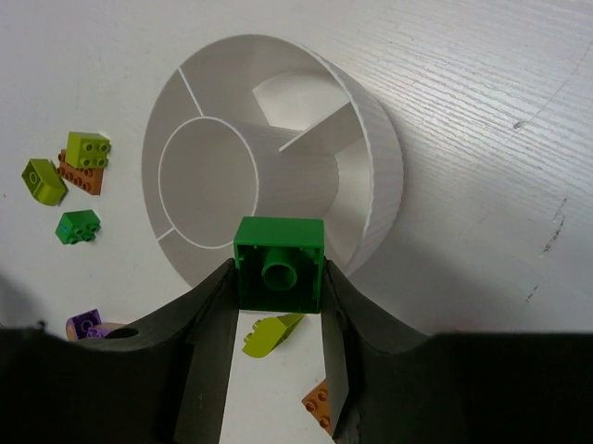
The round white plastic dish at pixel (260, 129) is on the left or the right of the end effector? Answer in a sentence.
The side of the gripper that the round white plastic dish is on is the left.

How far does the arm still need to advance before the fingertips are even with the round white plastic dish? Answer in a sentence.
The axial distance from the jaws to the round white plastic dish is 6.5 centimeters.

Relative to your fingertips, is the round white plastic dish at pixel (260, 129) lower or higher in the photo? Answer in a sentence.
In the photo, the round white plastic dish at pixel (260, 129) appears higher than the fingertips.

